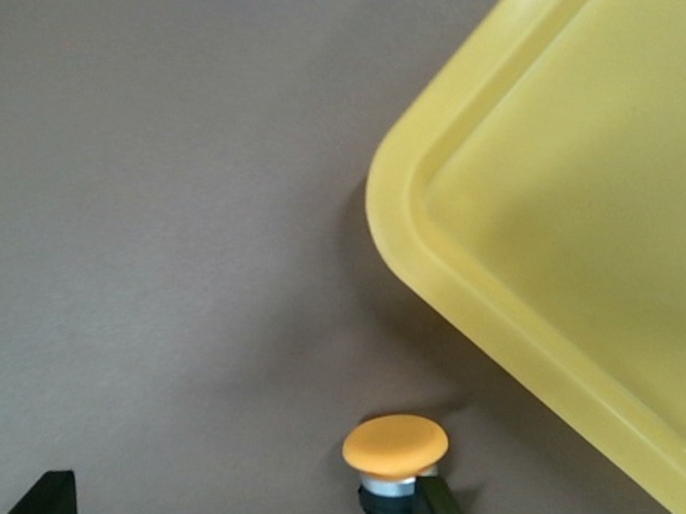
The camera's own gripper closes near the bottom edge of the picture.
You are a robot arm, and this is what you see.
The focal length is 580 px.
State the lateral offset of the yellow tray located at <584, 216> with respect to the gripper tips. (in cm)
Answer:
Right: 12 centimeters
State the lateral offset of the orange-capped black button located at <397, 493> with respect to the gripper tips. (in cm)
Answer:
Right: 5 centimeters
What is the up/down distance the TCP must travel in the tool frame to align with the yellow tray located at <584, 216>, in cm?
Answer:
Up: 8 centimeters
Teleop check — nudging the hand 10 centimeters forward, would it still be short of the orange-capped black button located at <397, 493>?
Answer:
No
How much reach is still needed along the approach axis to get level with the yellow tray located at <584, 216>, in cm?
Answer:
6 centimeters
